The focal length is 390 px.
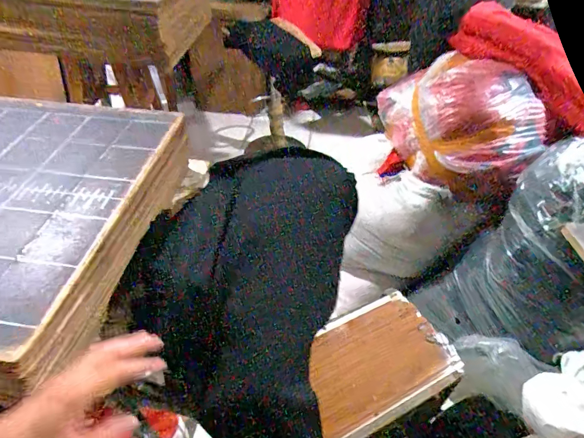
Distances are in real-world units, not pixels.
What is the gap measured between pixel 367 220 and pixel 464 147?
0.372 m

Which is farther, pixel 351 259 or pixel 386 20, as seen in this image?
pixel 386 20

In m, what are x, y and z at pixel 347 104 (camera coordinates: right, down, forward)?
(0.369, -0.765, 2.626)

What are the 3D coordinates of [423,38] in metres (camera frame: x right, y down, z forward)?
(0.696, -0.952, 2.086)

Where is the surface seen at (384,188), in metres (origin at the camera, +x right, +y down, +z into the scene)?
(0.294, -0.097, 1.260)

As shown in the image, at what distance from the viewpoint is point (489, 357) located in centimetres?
105.0

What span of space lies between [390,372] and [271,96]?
1.685 metres

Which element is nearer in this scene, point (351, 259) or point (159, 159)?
point (159, 159)

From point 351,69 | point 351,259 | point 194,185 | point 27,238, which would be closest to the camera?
point 27,238

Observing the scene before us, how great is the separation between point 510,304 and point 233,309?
28.99 inches

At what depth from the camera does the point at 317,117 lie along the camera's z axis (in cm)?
260.8

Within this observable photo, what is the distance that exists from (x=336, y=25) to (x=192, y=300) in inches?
69.62

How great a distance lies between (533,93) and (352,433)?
95.8 centimetres

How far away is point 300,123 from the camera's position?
2464 mm

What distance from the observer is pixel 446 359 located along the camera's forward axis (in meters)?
0.846

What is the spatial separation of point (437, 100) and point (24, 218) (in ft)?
3.194

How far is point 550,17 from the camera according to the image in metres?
2.084

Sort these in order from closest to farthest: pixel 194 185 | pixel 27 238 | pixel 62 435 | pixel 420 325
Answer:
pixel 62 435 → pixel 27 238 → pixel 420 325 → pixel 194 185

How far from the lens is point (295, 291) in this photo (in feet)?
2.490

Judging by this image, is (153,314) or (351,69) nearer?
(153,314)

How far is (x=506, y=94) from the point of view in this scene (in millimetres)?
1022

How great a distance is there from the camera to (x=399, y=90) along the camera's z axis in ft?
4.096

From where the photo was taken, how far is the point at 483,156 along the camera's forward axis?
1.052 m
